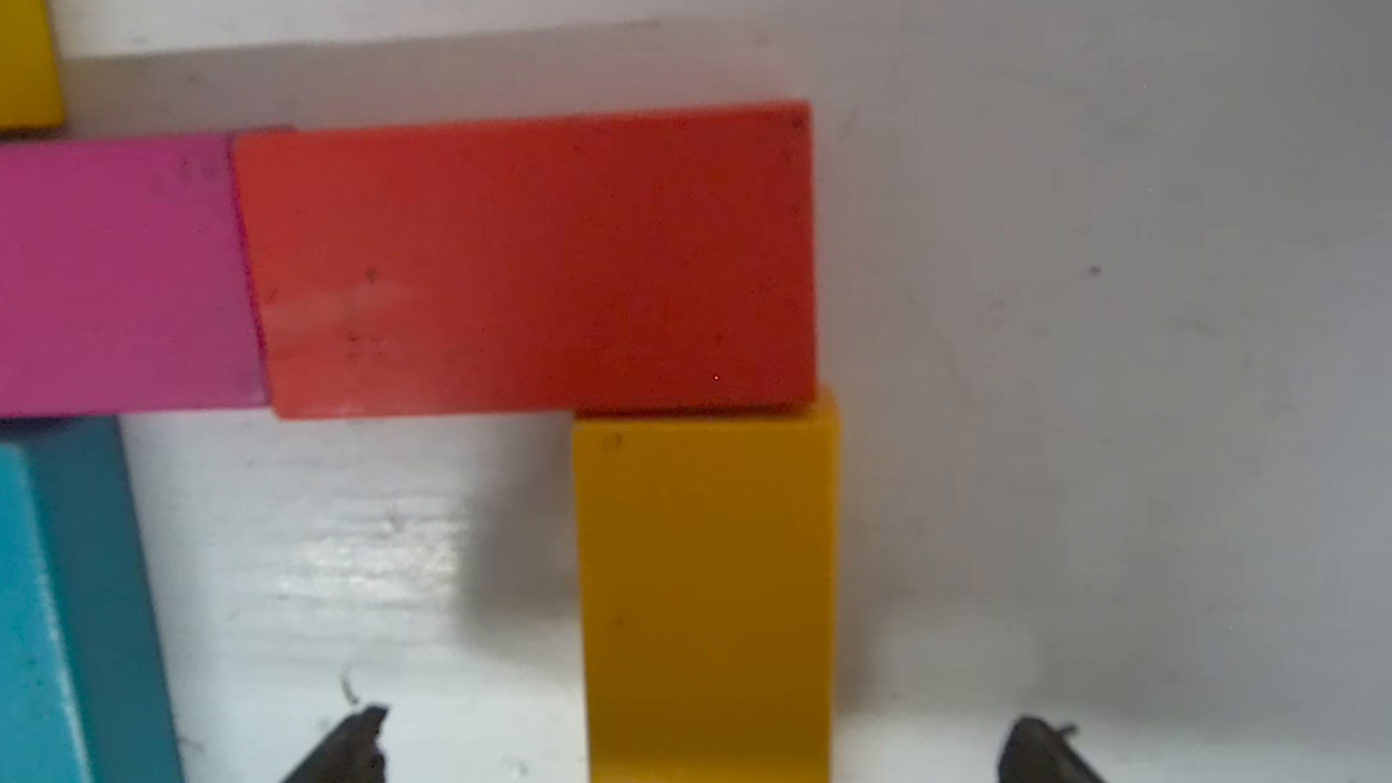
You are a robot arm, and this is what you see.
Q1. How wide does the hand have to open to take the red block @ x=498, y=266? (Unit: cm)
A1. 2.9 cm.

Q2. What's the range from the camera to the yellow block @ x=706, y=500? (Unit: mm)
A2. 86 mm.

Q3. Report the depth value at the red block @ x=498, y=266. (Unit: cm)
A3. 8.6 cm.

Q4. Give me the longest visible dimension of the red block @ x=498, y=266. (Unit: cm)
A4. 6.1 cm.

